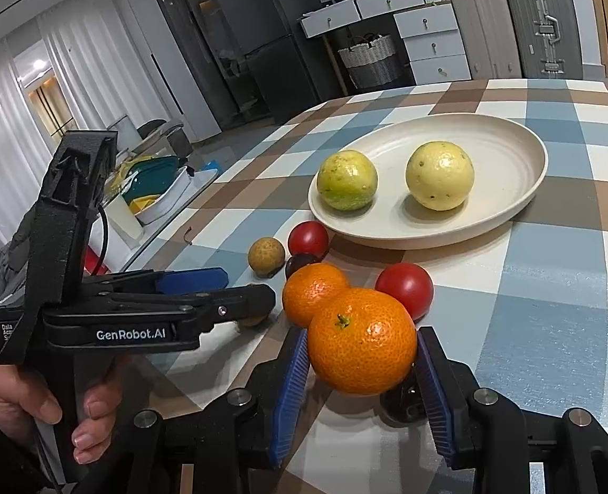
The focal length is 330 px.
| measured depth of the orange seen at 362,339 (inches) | 4.3 |
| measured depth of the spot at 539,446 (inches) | 2.1 |
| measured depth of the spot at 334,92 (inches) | 111.4 |
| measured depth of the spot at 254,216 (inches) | 15.1 |
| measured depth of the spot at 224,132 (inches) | 163.8 |
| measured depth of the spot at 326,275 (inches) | 7.8 |
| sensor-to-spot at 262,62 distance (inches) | 111.0 |
